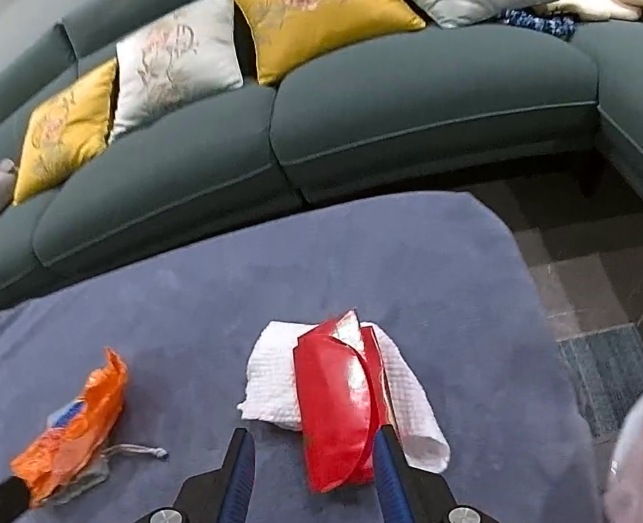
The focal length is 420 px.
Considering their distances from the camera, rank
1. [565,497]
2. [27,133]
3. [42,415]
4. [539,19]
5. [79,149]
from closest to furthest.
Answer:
1. [565,497]
2. [42,415]
3. [539,19]
4. [79,149]
5. [27,133]

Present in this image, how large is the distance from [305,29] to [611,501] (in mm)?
1077

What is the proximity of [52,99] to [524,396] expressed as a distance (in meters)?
1.615

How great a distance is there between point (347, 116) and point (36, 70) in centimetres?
135.1

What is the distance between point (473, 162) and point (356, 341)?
735 millimetres

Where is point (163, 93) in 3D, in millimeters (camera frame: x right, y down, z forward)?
(-419, -474, 1018)

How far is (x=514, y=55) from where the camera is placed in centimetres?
71.8

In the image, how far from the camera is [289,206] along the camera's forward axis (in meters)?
0.939

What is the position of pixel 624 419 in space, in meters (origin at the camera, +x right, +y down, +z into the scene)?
(0.522, 0.238, 0.535)

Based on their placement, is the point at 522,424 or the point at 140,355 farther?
the point at 140,355

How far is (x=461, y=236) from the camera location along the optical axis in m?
0.321

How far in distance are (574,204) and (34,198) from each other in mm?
1551

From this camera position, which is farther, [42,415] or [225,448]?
[42,415]

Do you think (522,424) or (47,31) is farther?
(47,31)

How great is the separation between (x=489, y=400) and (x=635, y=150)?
65.4 centimetres

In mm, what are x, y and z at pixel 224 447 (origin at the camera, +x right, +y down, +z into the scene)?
(-63, 119, 246)

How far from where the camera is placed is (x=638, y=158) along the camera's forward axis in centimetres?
57.3

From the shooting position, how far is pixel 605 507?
0.150 meters

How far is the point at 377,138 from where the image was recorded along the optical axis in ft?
2.563

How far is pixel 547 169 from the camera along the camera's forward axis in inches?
40.41

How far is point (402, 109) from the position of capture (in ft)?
2.470

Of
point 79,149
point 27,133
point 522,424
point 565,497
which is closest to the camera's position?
point 565,497

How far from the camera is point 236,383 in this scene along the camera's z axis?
283 millimetres
